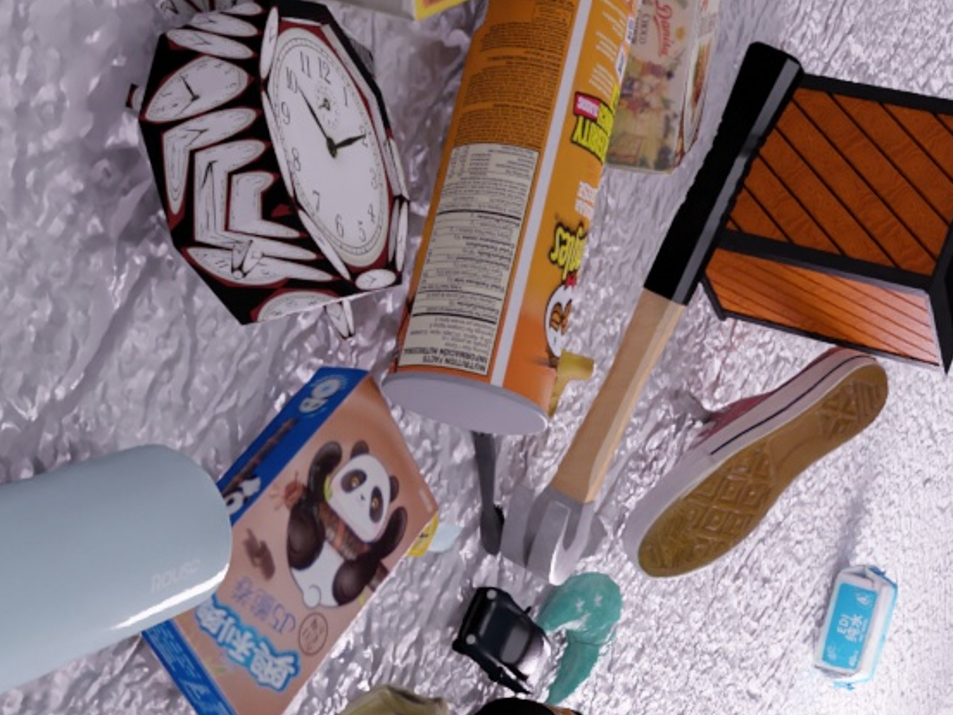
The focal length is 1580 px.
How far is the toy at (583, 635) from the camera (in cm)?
106.5
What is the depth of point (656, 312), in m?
0.891
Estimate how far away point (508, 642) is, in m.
0.941
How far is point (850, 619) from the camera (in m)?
1.734
